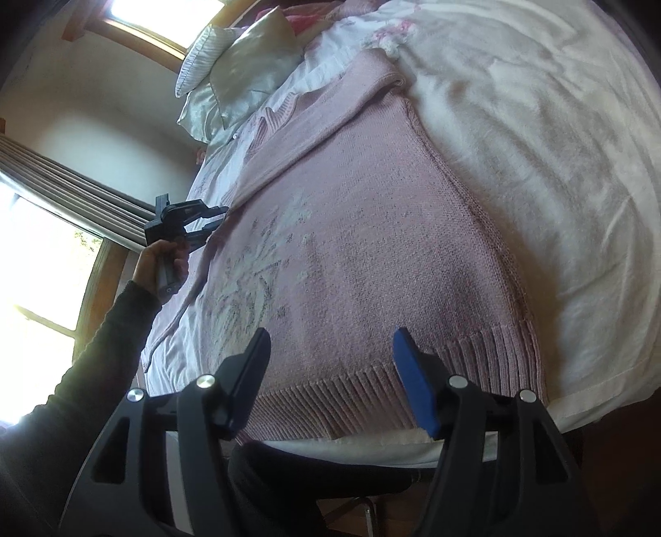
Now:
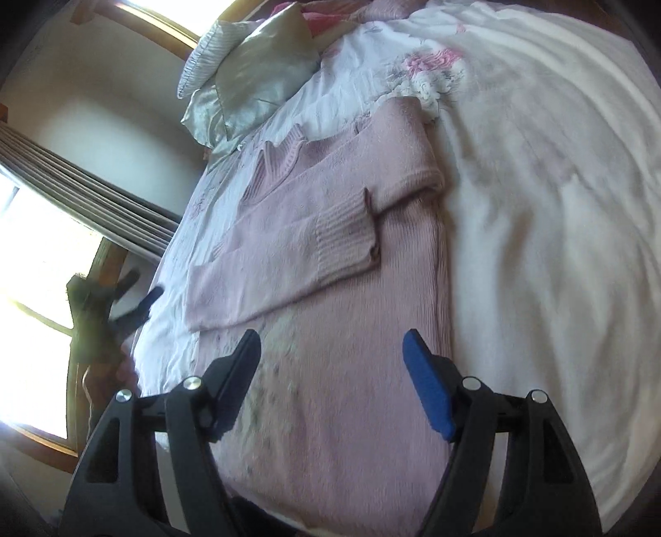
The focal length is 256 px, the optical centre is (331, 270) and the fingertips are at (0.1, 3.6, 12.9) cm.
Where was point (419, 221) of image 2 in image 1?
[392, 102]
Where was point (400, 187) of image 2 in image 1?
[374, 85]
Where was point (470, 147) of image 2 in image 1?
[421, 63]
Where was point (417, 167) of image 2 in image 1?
[385, 73]
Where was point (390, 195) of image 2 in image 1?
[367, 93]
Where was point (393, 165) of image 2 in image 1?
[367, 80]
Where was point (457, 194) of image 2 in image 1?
[416, 85]
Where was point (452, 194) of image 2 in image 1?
[412, 87]
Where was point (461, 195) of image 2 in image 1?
[418, 84]
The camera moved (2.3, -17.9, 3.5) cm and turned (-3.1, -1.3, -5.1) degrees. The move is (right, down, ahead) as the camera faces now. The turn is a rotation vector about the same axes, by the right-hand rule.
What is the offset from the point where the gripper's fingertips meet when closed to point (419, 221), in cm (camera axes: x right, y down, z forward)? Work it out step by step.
In image 1: (392, 102)
Lens distortion: too large to triangulate
Depth ≈ 22.2 cm
Right of the camera ≈ 8.2 cm
Down from the camera ≈ -4.5 cm
Offset = (right, down, depth) - fingertips = (8.2, -4.5, 22.2) - (0.1, 3.6, 12.9) = (8.1, -8.1, 9.3) cm
Between the fingers? no
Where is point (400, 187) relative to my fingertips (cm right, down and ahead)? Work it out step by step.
In image 1: (374, 85)
Lens distortion: too large to triangulate
Depth ≈ 22.7 cm
Right of the camera ≈ 6.5 cm
Down from the camera ≈ -7.9 cm
Offset = (right, down, depth) - fingertips = (6.5, -7.9, 22.7) - (0.1, 3.6, 12.9) = (6.4, -11.5, 9.8) cm
Between the fingers? no
